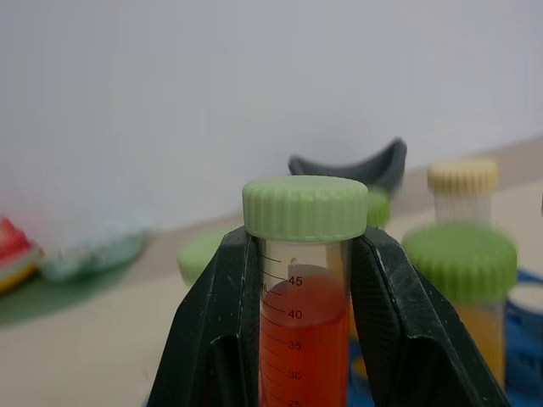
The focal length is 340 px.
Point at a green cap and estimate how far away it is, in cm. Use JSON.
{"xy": [299, 208], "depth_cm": 7.5}
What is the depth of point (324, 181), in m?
0.087
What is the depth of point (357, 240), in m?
0.082
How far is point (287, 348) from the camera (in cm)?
9.0
